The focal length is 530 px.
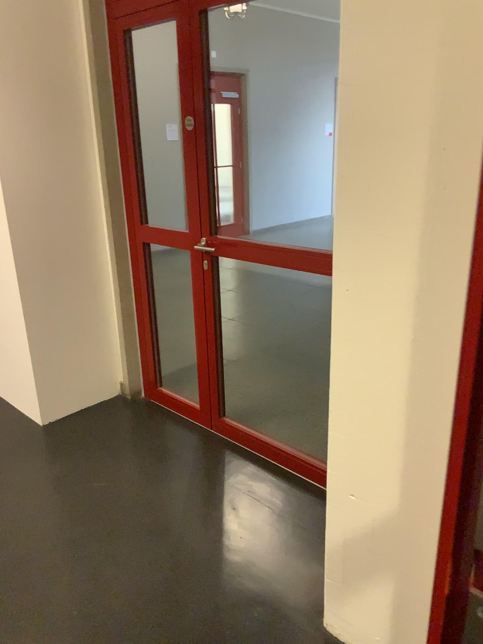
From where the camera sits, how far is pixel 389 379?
1.33m

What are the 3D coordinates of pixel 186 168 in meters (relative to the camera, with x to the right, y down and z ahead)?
(-0.27, -0.72, 2.62)

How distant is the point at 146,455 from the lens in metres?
2.74

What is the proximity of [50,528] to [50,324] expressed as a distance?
115 centimetres

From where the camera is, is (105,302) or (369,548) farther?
(105,302)

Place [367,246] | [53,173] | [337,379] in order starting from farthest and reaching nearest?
[53,173] → [337,379] → [367,246]

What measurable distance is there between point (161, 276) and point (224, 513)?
173cm

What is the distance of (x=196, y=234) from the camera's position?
2617 mm

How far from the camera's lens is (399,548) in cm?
144

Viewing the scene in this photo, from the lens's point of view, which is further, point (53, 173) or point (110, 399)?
point (110, 399)

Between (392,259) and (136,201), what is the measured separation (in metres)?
1.96

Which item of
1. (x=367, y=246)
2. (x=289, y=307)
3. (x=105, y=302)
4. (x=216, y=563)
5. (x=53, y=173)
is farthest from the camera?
(x=289, y=307)

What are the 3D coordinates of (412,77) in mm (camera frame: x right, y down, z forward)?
(356, -490, 1105)

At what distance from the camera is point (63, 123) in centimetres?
280

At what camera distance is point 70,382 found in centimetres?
316

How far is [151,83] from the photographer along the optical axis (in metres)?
3.31

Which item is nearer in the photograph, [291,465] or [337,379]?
[337,379]

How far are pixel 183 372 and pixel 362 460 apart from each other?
2359mm

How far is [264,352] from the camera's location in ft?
13.1

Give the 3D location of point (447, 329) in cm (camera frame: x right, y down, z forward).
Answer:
(46, 3, 118)

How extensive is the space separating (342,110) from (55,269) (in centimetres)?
210

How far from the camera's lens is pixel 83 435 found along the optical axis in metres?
2.94

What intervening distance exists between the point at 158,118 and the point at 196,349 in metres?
1.55
